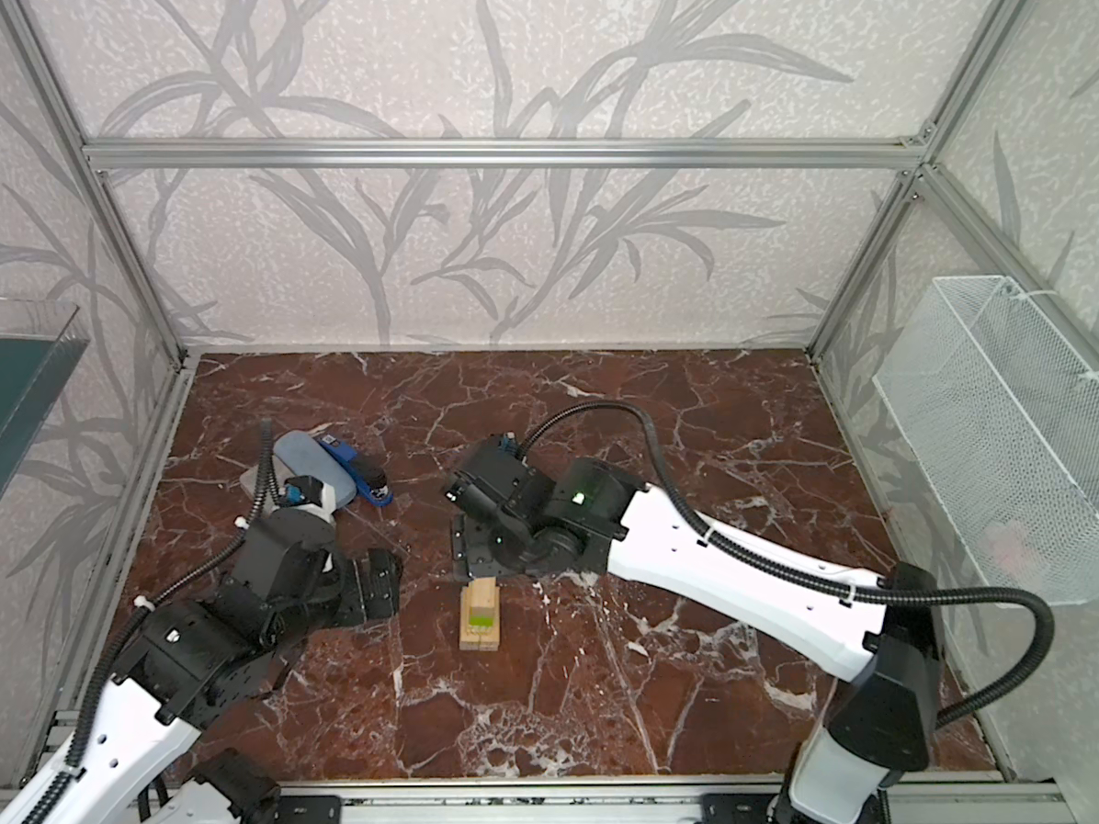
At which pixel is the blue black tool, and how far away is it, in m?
(369, 479), 1.012 m
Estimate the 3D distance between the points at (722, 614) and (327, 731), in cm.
54.2
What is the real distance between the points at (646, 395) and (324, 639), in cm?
66.4
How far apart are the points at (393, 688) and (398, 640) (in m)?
0.062
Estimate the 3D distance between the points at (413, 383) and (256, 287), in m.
0.319
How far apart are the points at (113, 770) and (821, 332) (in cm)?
124.5
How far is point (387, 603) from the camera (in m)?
0.648
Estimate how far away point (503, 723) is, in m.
0.832
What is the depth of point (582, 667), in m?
0.877
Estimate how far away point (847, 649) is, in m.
0.445
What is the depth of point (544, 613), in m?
0.924
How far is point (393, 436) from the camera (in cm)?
112.4
